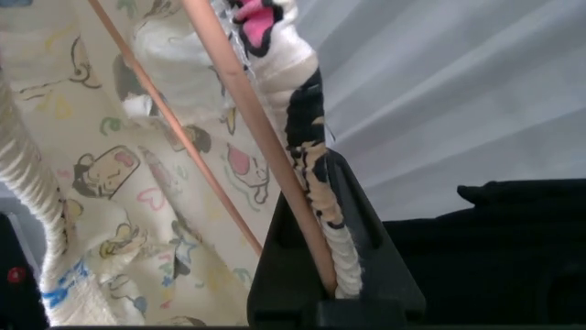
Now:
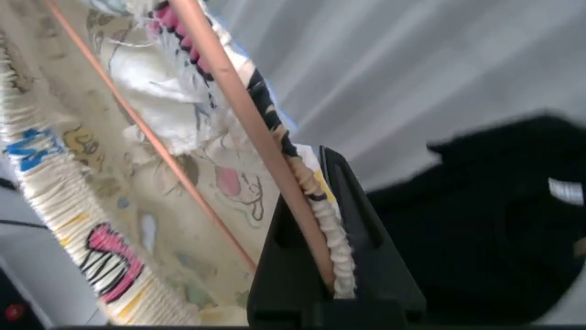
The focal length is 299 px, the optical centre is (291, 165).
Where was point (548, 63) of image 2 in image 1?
out of view
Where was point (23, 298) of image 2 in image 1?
[28, 263]
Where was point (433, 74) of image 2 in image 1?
[475, 117]
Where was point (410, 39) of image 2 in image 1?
[458, 78]
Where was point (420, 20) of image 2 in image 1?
[472, 61]
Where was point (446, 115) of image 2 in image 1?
[480, 162]
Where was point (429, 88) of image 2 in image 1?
[468, 130]
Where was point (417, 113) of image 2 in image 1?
[449, 153]
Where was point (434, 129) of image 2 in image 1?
[465, 173]
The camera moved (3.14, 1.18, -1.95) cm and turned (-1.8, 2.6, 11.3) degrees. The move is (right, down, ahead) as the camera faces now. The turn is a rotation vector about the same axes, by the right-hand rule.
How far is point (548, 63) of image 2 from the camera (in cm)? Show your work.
Same point in image 1: out of view, so can't triangulate
Depth by eye ≈ 79.7 cm
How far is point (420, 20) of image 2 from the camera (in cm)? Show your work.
Same point in image 1: (472, 61)
Lens distortion: small
Corrected for the turn = (472, 61) rotated by (1.8, -2.6, -11.3) degrees = (432, 21)
Parallax in x = 432 - 420 = 12 px
Pixels from centre = 432 - 291 = 141 px
Depth = (focal length * move right - pixels from centre * move ahead) / parallax = (299 * 3.14 - 141 * (-1.95)) / 12 = (938.86 - (-274.95)) / 12 = 1213.81 / 12 = 101.2 cm
